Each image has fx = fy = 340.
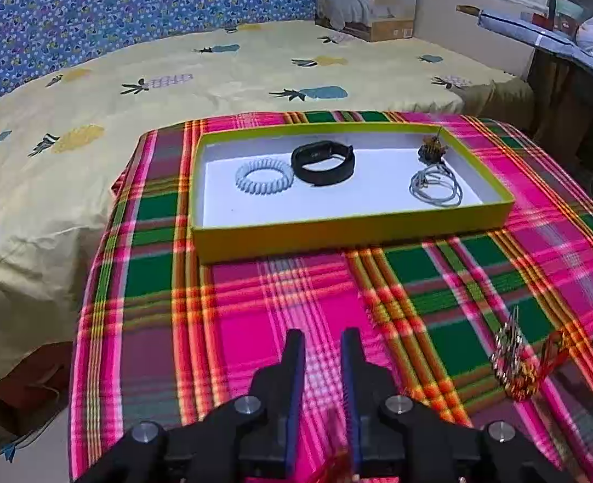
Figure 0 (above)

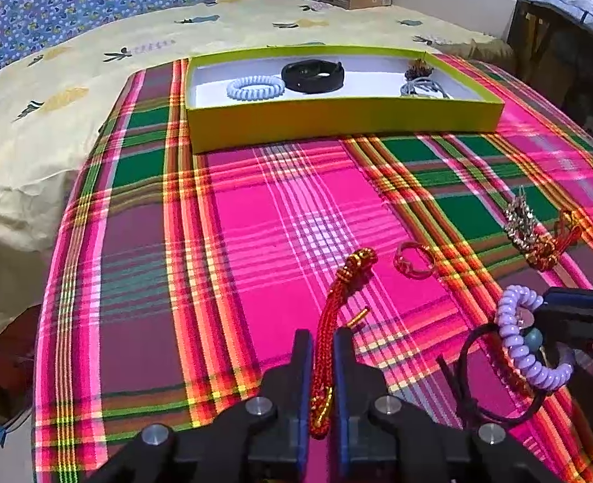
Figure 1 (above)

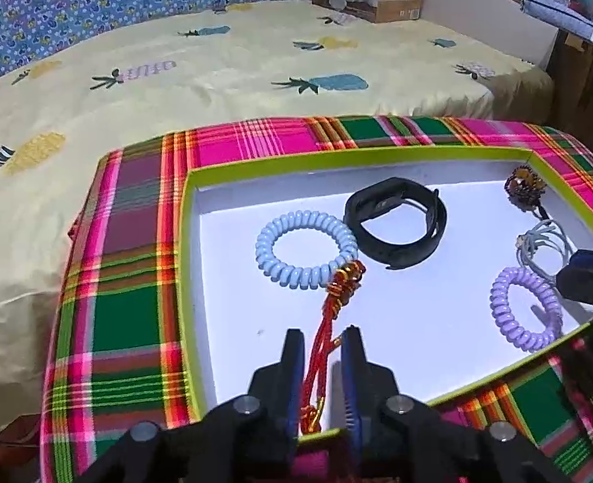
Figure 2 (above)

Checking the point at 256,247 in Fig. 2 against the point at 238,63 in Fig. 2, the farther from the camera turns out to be the point at 238,63 in Fig. 2.
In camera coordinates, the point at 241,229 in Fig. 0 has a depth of 0.224 m.
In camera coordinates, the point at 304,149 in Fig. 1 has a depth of 0.232 m.
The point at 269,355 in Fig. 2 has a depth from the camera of 0.146 m.
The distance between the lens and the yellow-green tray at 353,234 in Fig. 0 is 0.247 m.
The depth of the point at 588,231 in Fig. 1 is 0.188 m.
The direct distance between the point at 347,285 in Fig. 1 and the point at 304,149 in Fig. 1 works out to 0.121 m.
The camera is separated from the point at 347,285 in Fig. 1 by 0.148 m.
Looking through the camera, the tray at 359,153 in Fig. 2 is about 0.208 m away.
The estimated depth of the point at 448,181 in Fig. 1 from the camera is 0.213 m.
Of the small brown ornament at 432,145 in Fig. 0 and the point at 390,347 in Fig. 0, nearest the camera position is the point at 390,347 in Fig. 0.
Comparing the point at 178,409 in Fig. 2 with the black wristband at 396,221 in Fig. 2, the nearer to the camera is the point at 178,409 in Fig. 2.
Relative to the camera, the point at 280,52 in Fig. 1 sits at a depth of 0.321 m.
